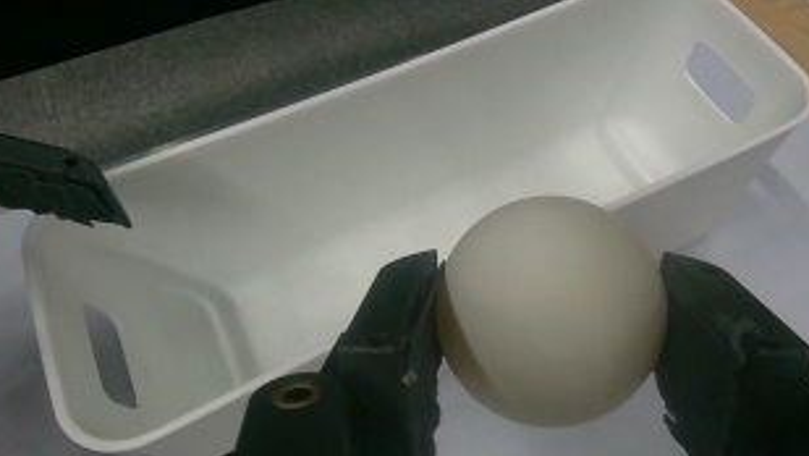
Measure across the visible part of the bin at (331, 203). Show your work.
True size ≈ 27.5 cm
Edge pixels: (45, 366), (770, 44)
Apparent size = √((770 - 45)² + (366 - 44)²) = 793 px
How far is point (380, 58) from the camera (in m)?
1.212
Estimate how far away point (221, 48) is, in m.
1.217
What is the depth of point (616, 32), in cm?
26.7
